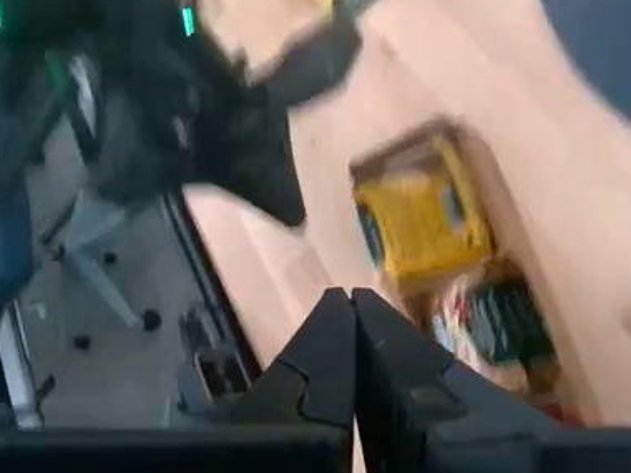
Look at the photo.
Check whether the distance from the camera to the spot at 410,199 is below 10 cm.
No
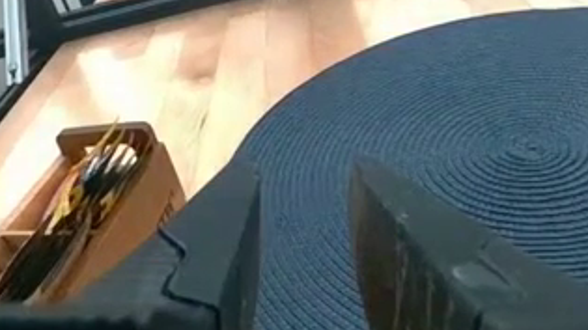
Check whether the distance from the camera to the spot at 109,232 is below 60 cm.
Yes
